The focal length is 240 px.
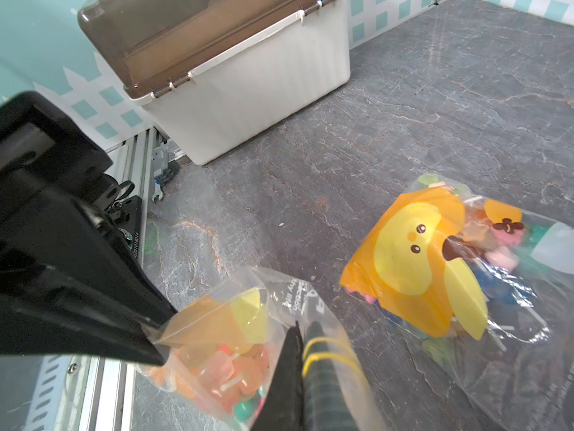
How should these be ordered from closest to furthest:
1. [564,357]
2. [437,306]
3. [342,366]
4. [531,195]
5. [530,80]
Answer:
[342,366]
[564,357]
[437,306]
[531,195]
[530,80]

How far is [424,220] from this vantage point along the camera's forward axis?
209 millimetres

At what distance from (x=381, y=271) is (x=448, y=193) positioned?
0.096m

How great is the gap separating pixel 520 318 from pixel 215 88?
39.1cm

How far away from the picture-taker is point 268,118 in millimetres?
406

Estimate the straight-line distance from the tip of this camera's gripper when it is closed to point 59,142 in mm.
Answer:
129

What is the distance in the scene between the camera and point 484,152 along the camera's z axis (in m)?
0.273

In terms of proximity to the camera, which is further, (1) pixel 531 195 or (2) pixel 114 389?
(2) pixel 114 389

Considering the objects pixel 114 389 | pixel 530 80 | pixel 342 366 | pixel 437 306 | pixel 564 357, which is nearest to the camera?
pixel 342 366

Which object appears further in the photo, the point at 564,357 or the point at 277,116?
the point at 277,116

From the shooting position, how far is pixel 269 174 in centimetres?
36.9

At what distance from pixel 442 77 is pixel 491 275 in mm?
322

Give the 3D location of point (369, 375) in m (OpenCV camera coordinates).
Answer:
(0.070, 0.126, 0.203)

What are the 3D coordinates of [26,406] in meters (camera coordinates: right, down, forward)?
(-0.288, 0.197, 0.292)

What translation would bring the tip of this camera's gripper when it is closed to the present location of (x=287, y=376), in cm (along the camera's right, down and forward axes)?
(-0.6, -0.5, -2.6)

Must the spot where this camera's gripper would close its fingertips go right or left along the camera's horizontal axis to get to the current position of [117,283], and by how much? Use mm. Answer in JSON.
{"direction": "left", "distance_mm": 76}

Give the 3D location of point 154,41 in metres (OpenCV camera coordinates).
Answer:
(-0.158, -0.196, 0.295)

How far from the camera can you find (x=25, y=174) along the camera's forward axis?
93 millimetres

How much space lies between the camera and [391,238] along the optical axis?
0.717 ft

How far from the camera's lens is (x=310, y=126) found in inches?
15.65

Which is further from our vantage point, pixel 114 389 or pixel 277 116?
pixel 277 116

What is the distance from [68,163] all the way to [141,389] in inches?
9.70

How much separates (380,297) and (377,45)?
1.557ft

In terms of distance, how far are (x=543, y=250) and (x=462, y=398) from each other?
122 mm

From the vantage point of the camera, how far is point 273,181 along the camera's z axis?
1.173 feet

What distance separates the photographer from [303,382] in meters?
0.069

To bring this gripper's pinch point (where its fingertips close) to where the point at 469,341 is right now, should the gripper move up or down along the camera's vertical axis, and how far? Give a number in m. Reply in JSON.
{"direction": "down", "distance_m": 0.037}
